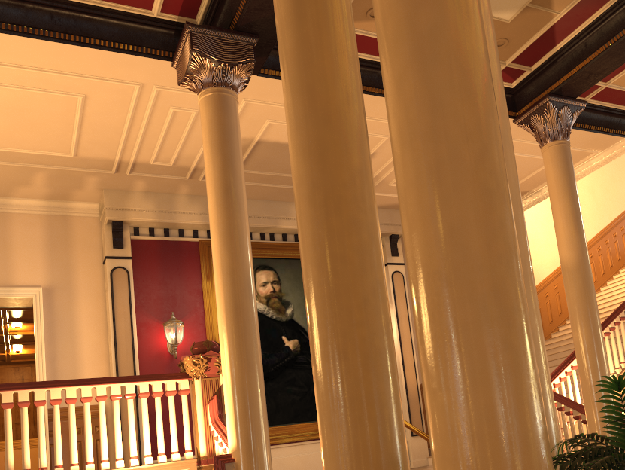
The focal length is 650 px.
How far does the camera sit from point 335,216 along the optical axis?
270 centimetres

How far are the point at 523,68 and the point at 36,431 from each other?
12132 millimetres

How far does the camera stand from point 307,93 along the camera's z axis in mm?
2899

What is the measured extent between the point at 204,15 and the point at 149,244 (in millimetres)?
4853

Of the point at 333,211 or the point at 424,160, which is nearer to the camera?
the point at 424,160

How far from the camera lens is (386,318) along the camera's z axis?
2636mm

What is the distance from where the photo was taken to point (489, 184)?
1.93 metres

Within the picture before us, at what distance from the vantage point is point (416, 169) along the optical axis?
2.00m

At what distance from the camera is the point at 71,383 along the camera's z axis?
20.8 feet

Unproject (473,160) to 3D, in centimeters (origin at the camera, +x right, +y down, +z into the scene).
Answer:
(47, -22, 194)

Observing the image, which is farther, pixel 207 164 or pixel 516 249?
pixel 207 164

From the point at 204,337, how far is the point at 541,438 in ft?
30.5

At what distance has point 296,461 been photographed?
10433 millimetres

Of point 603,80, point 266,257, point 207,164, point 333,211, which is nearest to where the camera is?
point 333,211

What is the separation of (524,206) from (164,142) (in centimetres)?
693

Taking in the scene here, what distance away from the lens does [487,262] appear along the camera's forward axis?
6.03 feet

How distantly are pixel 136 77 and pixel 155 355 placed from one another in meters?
4.28

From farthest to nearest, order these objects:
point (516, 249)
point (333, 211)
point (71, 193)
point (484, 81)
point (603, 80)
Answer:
point (71, 193) → point (603, 80) → point (333, 211) → point (484, 81) → point (516, 249)

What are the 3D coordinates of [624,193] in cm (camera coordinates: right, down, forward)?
(787, -111, 1620)

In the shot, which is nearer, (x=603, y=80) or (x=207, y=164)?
(x=207, y=164)

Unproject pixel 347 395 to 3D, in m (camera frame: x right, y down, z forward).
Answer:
(0.14, 0.61, 2.47)

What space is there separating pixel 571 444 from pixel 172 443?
491 centimetres

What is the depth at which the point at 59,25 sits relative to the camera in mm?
6547
